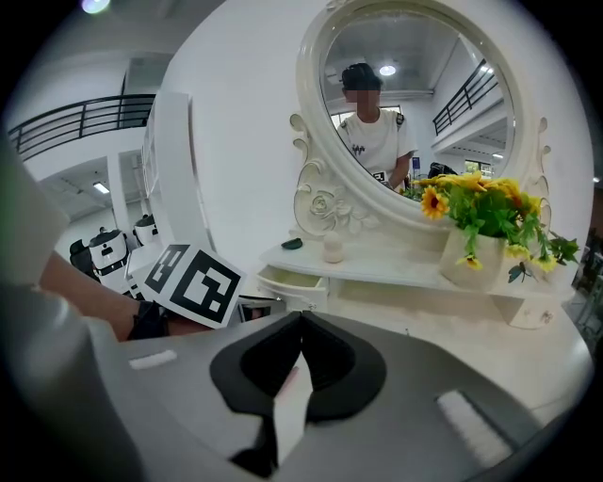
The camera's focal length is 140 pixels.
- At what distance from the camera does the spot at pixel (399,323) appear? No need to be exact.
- 0.20 m
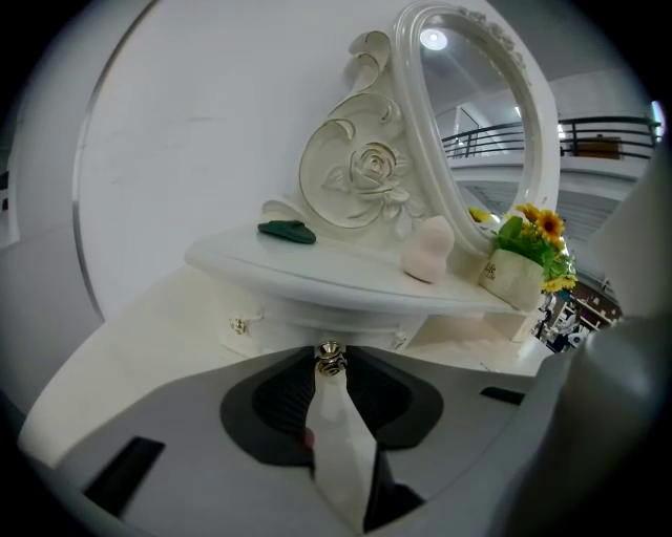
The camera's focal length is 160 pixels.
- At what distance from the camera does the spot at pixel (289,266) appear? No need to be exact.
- 0.08 m
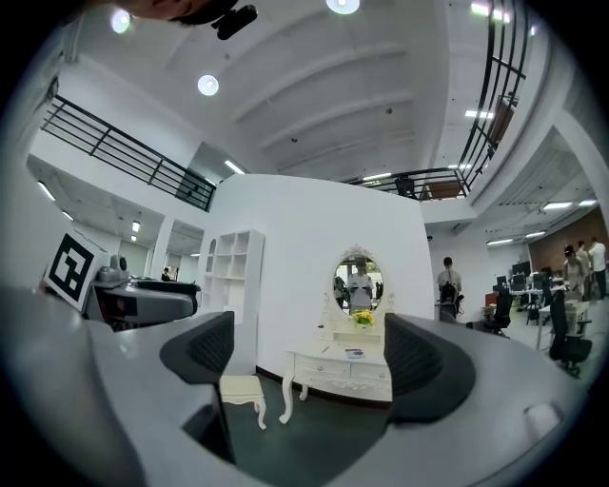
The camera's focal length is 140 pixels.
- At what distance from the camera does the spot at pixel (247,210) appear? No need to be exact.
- 2.42 m
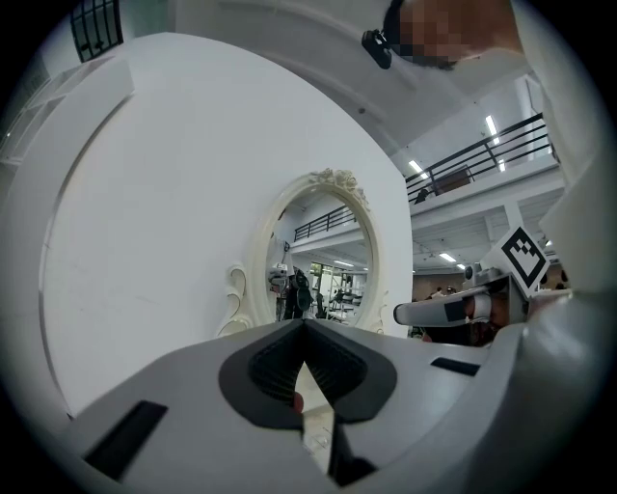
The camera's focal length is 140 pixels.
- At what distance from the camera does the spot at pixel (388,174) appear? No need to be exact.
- 0.85 m
